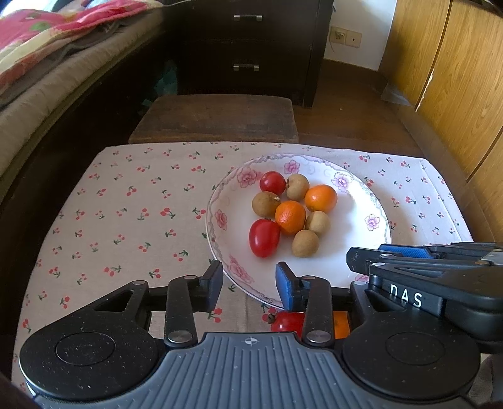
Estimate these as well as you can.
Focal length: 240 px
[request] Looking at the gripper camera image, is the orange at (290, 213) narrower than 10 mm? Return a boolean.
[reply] false
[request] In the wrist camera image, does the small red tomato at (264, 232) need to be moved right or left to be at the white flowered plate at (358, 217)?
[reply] right
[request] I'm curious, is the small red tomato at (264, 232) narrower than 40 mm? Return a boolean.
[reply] true
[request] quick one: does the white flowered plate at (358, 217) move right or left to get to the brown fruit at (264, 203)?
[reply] left
